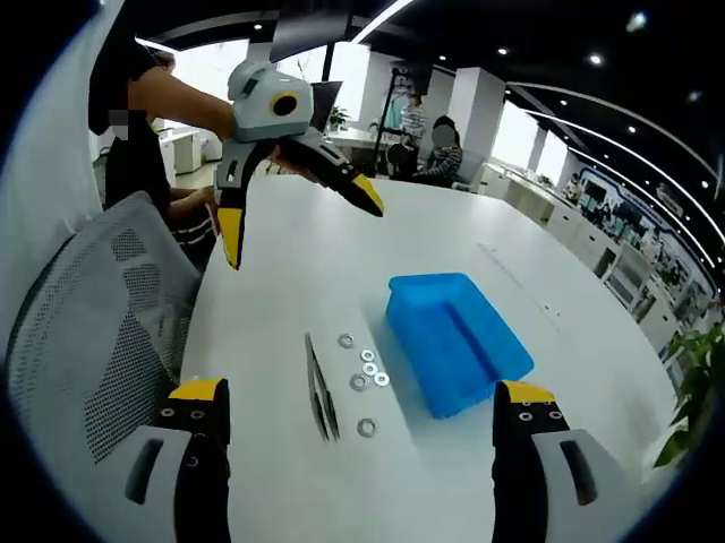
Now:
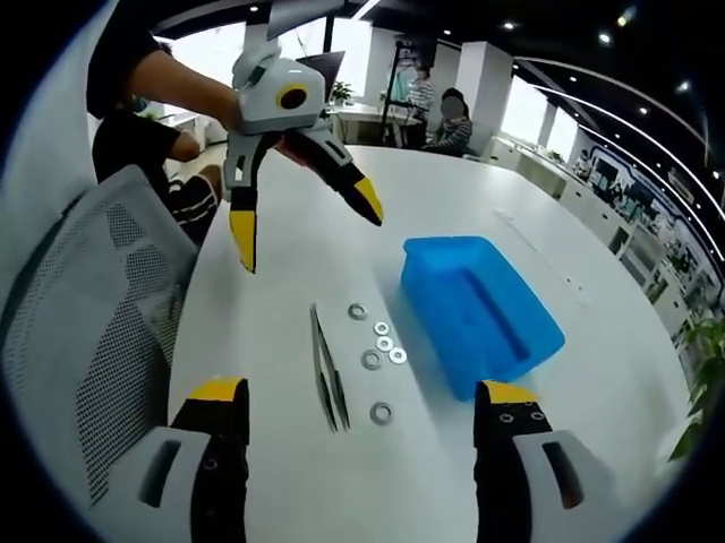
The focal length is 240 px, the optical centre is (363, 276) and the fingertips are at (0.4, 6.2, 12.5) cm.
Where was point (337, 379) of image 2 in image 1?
[328, 398]
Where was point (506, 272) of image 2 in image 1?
[483, 306]
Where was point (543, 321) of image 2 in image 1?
[515, 350]
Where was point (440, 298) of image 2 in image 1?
[420, 331]
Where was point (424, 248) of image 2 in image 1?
[407, 285]
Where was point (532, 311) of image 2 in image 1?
[506, 341]
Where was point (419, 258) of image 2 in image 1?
[403, 294]
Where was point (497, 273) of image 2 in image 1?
[475, 307]
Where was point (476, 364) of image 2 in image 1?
[451, 387]
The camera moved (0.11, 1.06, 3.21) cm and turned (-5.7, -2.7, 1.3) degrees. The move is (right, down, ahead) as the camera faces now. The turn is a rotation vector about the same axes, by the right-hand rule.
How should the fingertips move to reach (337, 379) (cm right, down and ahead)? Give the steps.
Same point in image 1: (328, 398)
Lens distortion: too large to triangulate
Depth ≈ 18.1 cm
Right of the camera ≈ -2.1 cm
Down from the camera ≈ 8.4 cm
Offset = (right, down, depth) - fingertips = (-2.1, 8.4, 18.1) - (0.4, 6.2, 12.5) = (-2.5, 2.2, 5.6) cm
Between the fingers? no
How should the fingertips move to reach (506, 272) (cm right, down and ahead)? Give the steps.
Same point in image 1: (483, 306)
Lens distortion: too large to triangulate
Depth ≈ 24.2 cm
Right of the camera ≈ 16.6 cm
Down from the camera ≈ -0.5 cm
Offset = (right, down, depth) - fingertips = (16.6, -0.5, 24.2) - (0.4, 6.2, 12.5) = (16.2, -6.7, 11.7) cm
Between the fingers? no
